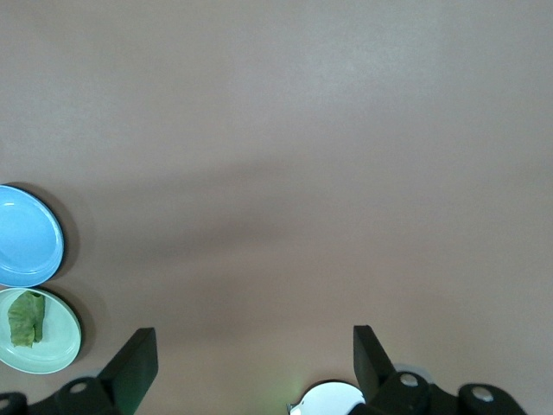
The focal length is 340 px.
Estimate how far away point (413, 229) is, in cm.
59.4
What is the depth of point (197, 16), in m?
0.51
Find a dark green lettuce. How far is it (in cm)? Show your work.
Position in the image: (27, 318)
Edge pixels: (23, 346), (27, 290)
Span in the image = √((27 − 23)² + (346 − 290)²) = 56 px
Physical span ≈ 10.9 cm
Distance = focal length × physical span ÷ span in the image = 340 × 10.9 ÷ 56 = 66.2 cm
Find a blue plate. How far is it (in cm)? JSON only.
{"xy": [27, 236], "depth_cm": 61.6}
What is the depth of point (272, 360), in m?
0.68
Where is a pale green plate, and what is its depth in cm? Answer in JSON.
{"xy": [55, 341], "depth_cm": 67.8}
